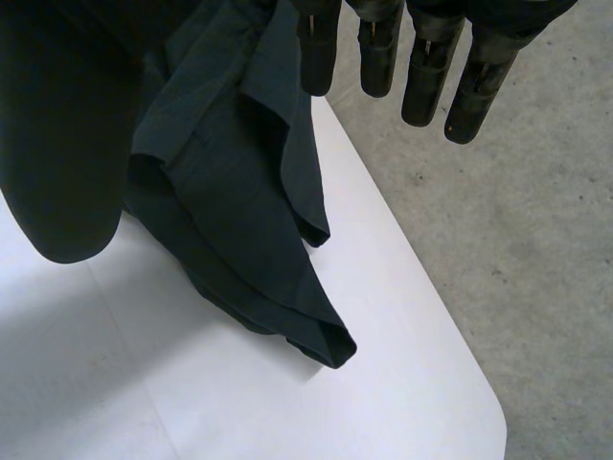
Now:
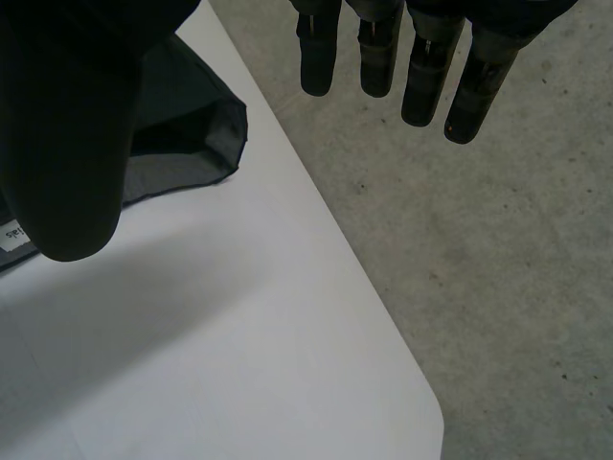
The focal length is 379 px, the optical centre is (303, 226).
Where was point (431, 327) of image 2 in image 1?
[493, 325]
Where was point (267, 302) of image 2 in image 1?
[326, 290]
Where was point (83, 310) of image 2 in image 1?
[159, 286]
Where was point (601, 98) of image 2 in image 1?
out of view
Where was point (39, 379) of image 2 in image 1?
[122, 346]
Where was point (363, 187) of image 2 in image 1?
[422, 178]
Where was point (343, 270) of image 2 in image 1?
[400, 263]
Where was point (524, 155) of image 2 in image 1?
[604, 142]
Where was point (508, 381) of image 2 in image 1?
[581, 388]
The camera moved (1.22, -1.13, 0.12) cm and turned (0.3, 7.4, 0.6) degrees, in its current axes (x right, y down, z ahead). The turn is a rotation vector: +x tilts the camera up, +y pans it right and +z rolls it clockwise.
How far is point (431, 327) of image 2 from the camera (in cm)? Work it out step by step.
Same point in image 1: (493, 325)
Lens distortion: small
With the camera's turn undone = (493, 325) rotated by (-0.3, -7.4, -0.6) degrees = (436, 320)
Parallax in y = 320 - 327 = -7 px, too small to triangulate
Estimated depth ≈ 68.1 cm
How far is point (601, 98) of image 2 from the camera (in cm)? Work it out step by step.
Same point in image 1: out of view, so can't triangulate
Estimated depth ≈ 51.8 cm
